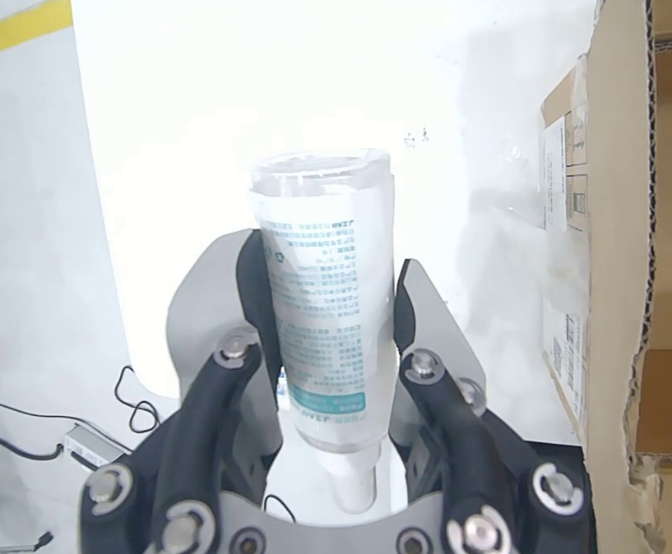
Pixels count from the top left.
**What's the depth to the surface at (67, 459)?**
164.9 centimeters or so.

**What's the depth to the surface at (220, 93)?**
42.0 centimeters or so.

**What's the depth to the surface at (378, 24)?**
36.0 centimeters or so.

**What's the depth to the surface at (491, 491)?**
6.5 centimeters or so.

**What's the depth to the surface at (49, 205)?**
137.7 centimeters or so.

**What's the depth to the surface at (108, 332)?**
142.0 centimeters or so.

